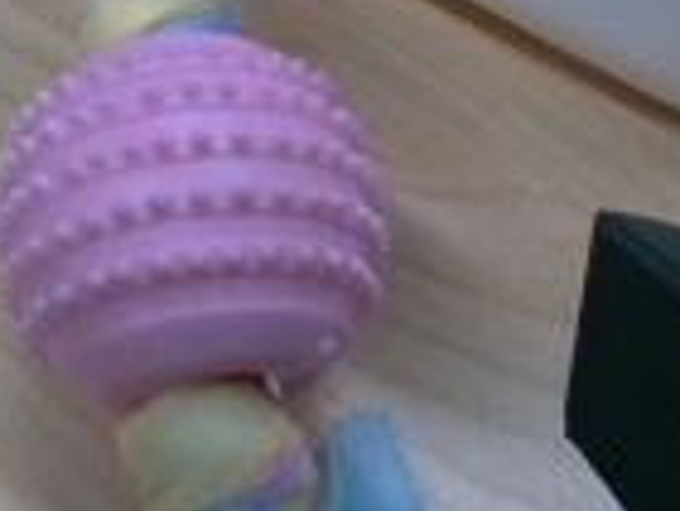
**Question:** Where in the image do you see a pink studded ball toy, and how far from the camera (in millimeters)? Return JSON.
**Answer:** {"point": [190, 219], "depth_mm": 127}

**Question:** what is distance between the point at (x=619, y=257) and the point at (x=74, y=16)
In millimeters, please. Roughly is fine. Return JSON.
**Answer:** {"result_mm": 141}

